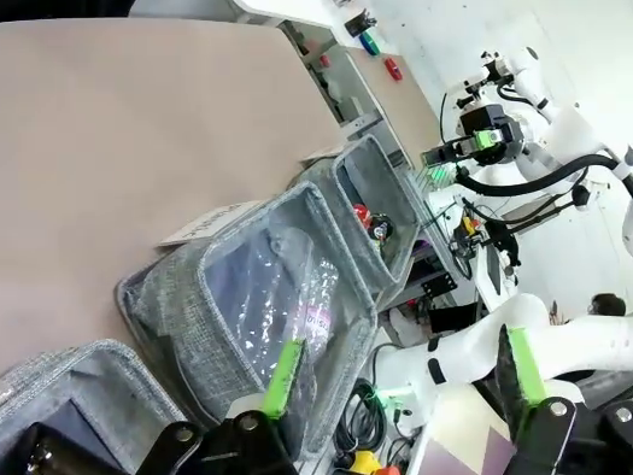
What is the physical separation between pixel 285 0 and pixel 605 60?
2749 mm

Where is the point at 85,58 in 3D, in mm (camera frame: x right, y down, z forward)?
(-275, -211, 437)

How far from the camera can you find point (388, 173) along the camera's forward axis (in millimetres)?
893

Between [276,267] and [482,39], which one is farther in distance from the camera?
[482,39]

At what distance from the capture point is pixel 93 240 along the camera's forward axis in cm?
37.7

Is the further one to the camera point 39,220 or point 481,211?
point 481,211

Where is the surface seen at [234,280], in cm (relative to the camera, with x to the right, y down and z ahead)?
(-9.7, 5.1, 51.0)

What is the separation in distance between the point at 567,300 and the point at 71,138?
3.965m

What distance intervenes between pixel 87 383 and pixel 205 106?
1.391 feet

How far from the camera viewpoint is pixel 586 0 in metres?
2.442

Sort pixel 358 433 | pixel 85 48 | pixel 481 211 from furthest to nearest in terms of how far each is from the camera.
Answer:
1. pixel 481 211
2. pixel 358 433
3. pixel 85 48

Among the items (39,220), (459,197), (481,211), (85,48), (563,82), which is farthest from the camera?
(563,82)

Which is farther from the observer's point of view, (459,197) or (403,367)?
(459,197)

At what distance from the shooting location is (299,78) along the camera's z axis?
2.975ft

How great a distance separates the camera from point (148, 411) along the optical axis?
0.315m

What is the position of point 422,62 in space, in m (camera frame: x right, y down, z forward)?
(0.840, -1.400, 3.224)

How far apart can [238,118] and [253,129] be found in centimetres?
3.4

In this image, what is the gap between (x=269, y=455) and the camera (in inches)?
3.47

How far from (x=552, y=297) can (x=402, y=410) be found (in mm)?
3195

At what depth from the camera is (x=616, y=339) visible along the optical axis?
2.140 feet

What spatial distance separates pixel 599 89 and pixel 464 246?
1.903 meters

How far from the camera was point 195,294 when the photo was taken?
0.330 metres

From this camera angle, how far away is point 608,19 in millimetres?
2418
